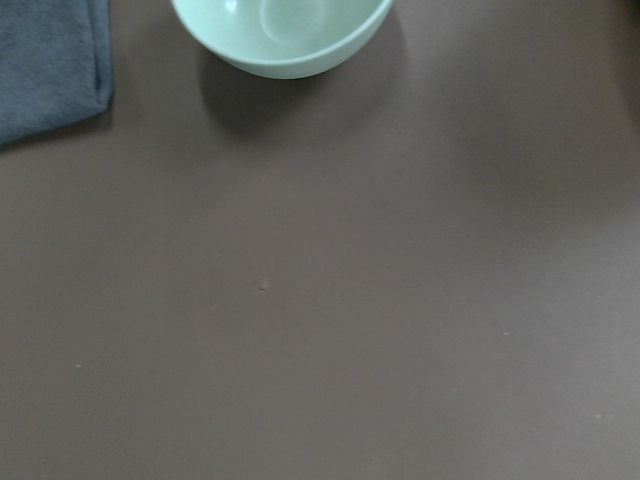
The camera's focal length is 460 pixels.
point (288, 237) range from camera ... 28.1 cm.
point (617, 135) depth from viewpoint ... 26.5 cm.
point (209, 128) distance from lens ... 29.7 cm.
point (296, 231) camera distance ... 28.1 cm.
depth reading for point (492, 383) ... 25.6 cm.
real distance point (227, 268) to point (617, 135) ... 24.1 cm.
